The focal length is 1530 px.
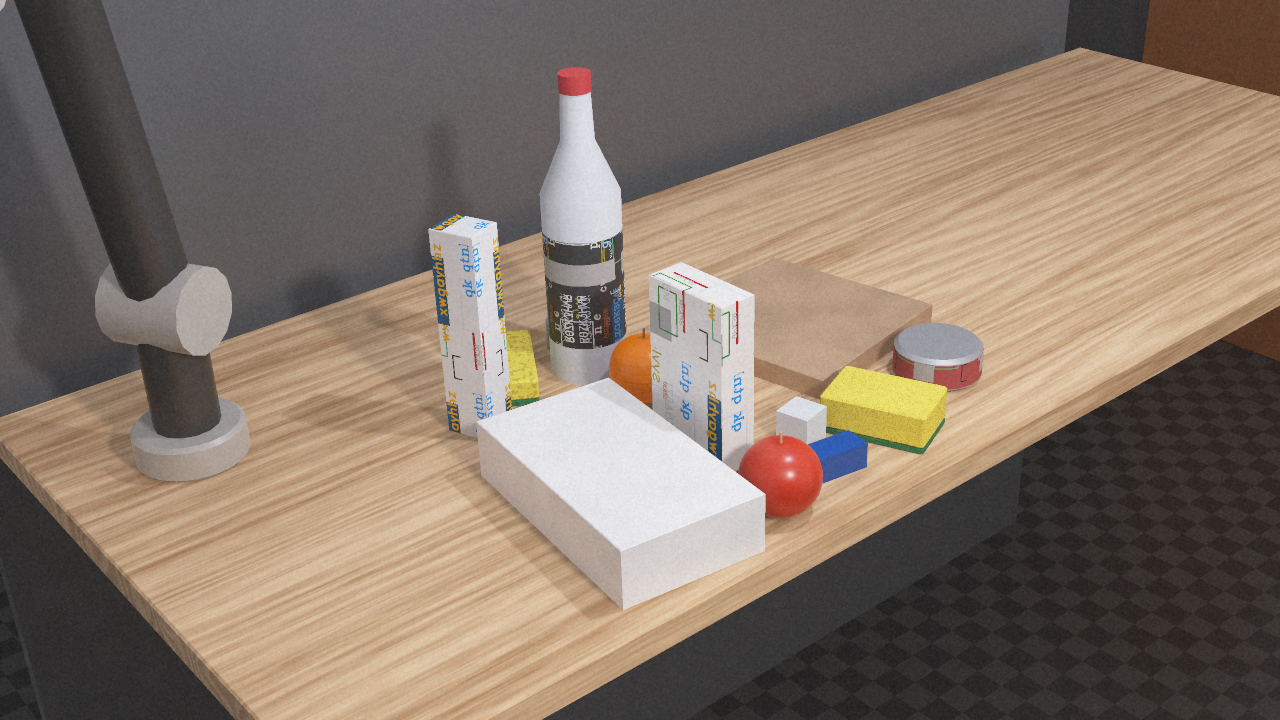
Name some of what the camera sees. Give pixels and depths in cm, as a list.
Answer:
- can (939, 355): 144.0 cm

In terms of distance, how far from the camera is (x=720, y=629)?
238.2 centimetres

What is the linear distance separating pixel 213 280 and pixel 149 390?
116mm

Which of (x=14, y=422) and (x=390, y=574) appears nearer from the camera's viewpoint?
(x=390, y=574)

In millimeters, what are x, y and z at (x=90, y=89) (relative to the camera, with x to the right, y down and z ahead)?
(-418, -206, 1164)

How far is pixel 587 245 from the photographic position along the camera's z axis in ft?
4.63

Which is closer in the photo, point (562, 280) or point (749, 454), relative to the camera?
point (749, 454)

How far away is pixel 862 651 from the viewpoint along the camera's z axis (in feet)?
8.33

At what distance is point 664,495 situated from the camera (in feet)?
3.95

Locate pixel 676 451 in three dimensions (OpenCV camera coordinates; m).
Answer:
(0.030, 0.076, 1.262)

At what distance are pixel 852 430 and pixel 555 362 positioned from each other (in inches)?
11.92

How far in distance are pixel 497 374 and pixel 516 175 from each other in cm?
48.9

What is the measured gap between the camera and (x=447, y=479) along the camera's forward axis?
4.396 ft

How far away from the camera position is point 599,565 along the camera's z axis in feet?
3.87

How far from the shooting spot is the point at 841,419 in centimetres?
137.4

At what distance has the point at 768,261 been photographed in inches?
65.76

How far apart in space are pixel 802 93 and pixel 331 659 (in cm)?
120.3

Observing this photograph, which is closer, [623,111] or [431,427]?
[431,427]
